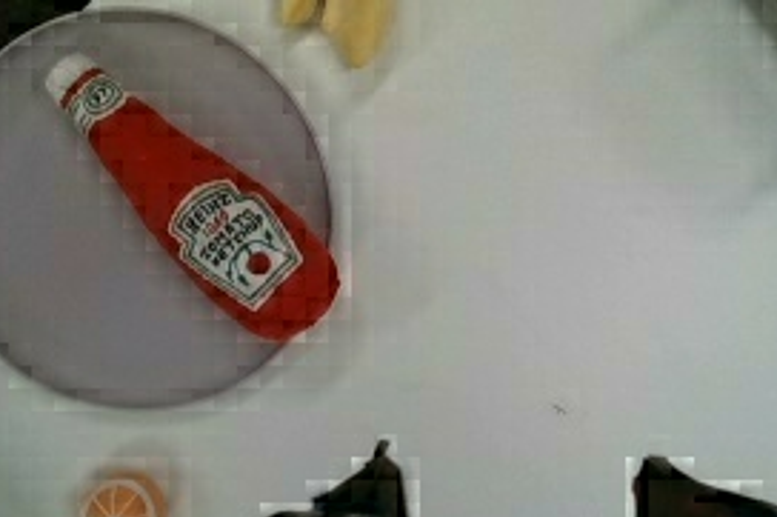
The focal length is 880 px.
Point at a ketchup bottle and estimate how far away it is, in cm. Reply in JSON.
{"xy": [198, 238], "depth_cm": 50.8}
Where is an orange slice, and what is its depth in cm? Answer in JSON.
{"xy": [121, 509], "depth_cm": 54.8}
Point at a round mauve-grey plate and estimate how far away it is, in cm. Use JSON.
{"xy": [7, 287], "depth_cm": 57.6}
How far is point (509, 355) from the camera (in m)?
0.574
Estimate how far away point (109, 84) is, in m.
0.545
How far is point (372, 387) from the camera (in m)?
0.570
